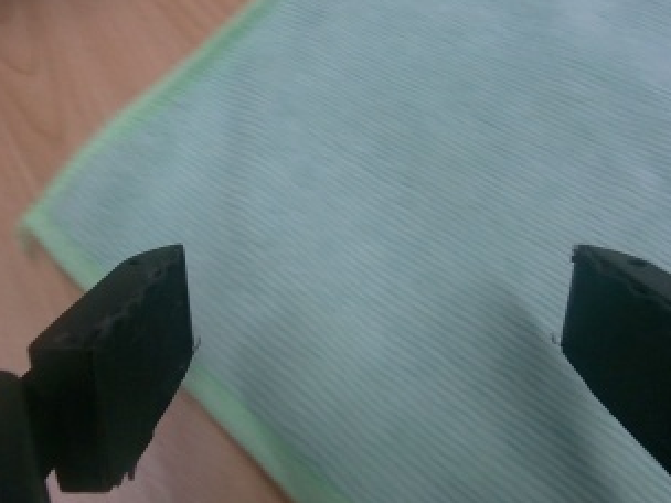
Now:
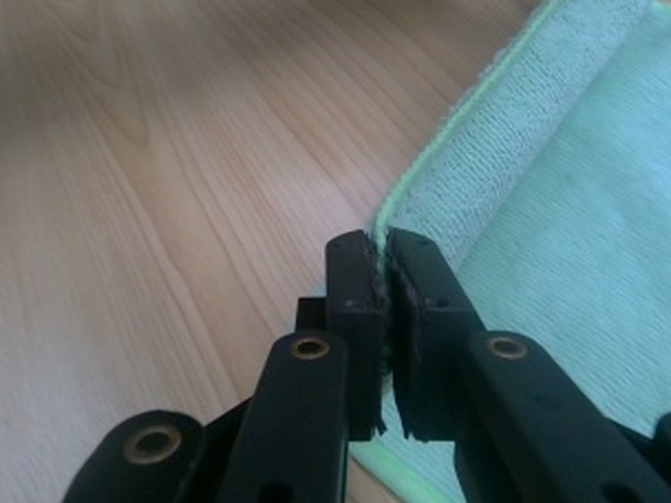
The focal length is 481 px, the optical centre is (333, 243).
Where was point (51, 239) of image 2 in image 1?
out of view
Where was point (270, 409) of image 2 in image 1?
on the gripper
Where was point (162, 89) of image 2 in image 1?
[87, 76]
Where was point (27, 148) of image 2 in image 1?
out of view
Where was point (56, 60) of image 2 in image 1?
out of view
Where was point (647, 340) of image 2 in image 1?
out of view
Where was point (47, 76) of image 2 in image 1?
out of view
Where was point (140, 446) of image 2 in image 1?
on the gripper
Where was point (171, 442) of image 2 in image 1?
on the gripper
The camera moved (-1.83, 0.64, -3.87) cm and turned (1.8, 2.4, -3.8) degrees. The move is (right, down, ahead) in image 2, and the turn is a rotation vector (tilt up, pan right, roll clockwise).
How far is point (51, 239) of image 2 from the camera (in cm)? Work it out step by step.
Same point in image 1: out of view, so can't triangulate
Estimated depth ≈ 17.9 cm
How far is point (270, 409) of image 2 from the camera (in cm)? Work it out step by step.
Same point in image 1: it moves with the camera, so can't triangulate
Estimated depth ≈ 6.0 cm
